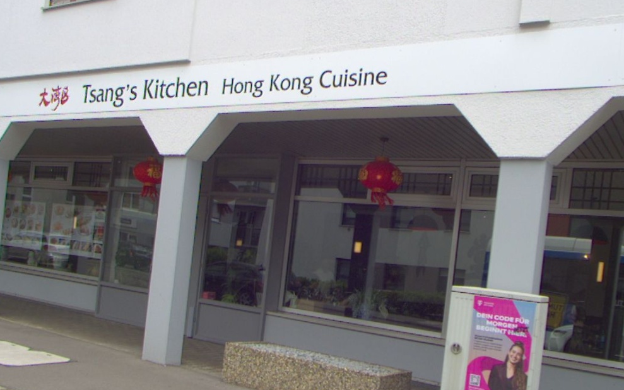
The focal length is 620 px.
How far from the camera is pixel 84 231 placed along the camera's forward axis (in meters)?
12.8

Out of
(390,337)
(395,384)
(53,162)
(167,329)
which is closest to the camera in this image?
(395,384)

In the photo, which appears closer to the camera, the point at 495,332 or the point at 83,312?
the point at 495,332

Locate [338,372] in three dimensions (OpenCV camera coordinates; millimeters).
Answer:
(273, 1734, 6180)

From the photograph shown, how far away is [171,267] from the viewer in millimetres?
7691

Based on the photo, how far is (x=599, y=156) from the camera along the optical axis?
7.56 m

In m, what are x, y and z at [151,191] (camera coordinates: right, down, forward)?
(-2.58, -0.04, 10.15)

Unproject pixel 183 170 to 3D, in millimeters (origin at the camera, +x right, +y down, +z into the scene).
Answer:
(-1582, -276, 7815)

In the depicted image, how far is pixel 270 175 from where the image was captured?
38.5 ft

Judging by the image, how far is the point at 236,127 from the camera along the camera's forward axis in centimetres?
789

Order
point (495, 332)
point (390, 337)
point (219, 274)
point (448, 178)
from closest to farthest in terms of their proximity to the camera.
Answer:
point (495, 332) → point (390, 337) → point (448, 178) → point (219, 274)

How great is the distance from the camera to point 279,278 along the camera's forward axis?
390 inches

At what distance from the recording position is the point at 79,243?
1294cm

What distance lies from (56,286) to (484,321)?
10.2m

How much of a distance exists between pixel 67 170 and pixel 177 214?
8.60 meters

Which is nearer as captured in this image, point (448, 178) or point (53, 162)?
point (448, 178)

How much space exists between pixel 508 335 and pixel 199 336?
6554 millimetres

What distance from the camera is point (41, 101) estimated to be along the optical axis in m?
9.52

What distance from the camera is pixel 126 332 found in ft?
33.4

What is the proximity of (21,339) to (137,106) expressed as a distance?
3.38 meters

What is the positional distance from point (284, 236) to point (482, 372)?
5316 millimetres

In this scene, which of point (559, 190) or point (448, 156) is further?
point (448, 156)

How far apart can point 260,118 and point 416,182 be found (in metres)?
3.96
